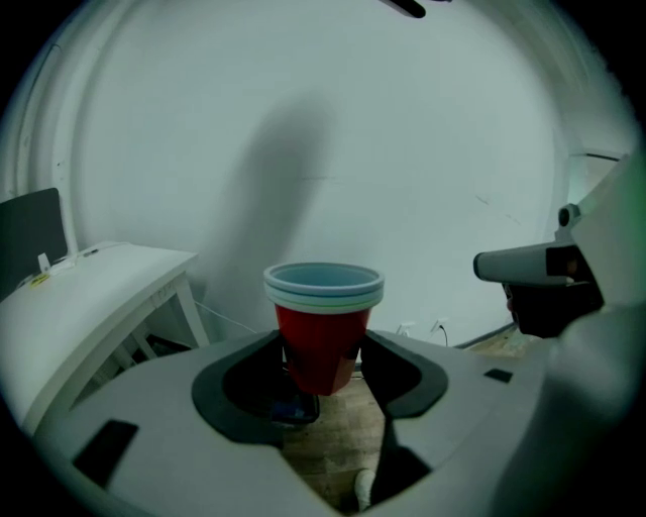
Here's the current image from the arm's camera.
### From the camera's point of view, is the surface at (263,315) or the surface at (409,205) farther away?
The surface at (263,315).

### Find the depth of the surface at (221,313).
556 millimetres.

### If you stretched a string from the surface at (383,167) straight to the surface at (185,282), how long would it be?
635 millimetres.

### So how far away from us is the surface at (185,282) in this picture?
310 millimetres.

### Looking at this photo, what's the depth of the surface at (424,135)?
361 millimetres.

### How far does the camera sit from the surface at (383,167)?
400 millimetres.

### How far away does the surface at (275,245) sit from the point where this was shot?
466 millimetres.

